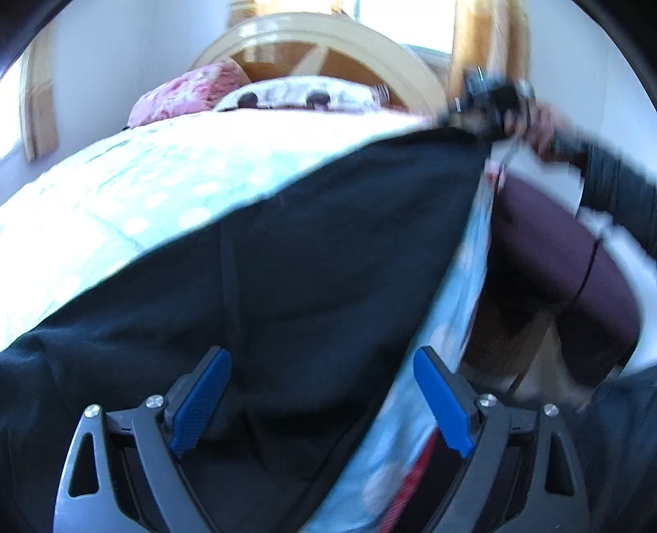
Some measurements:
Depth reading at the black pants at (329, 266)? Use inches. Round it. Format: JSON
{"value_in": 7}
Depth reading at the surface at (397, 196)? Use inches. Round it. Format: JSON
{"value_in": 8}
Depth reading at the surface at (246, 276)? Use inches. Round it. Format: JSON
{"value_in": 6}
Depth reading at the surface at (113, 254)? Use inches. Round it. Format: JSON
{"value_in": 7}
